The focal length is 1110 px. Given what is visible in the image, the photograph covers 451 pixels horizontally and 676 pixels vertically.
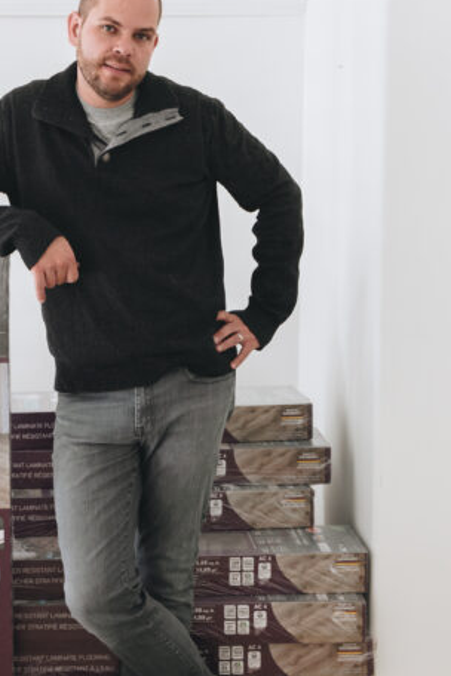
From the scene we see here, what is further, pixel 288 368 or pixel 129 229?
pixel 288 368

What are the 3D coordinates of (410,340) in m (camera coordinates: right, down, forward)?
(0.36, 0.00, 2.27)

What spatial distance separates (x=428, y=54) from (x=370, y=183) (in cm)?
28

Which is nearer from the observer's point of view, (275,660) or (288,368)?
(275,660)

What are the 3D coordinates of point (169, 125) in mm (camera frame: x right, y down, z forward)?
(-100, -389, 2005)

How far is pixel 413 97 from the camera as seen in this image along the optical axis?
218 centimetres

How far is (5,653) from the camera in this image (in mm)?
2117

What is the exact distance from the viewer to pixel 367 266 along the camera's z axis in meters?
2.33

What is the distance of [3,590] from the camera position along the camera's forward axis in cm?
210

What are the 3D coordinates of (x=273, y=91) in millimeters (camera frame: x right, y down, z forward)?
(134, -671, 2993)

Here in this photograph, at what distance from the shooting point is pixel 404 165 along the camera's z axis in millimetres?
2205

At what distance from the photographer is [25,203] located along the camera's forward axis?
2023 millimetres

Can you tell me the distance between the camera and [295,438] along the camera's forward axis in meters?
2.47

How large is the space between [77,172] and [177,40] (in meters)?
1.07

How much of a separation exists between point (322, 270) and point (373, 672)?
917mm

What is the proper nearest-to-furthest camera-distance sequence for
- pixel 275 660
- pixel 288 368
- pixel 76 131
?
pixel 76 131 → pixel 275 660 → pixel 288 368

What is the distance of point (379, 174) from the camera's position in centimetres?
221

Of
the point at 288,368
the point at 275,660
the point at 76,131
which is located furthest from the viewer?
the point at 288,368

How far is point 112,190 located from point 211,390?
42 centimetres

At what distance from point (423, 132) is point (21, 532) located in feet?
3.80

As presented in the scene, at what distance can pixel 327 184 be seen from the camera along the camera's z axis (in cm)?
269

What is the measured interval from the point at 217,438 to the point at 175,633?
1.16 ft
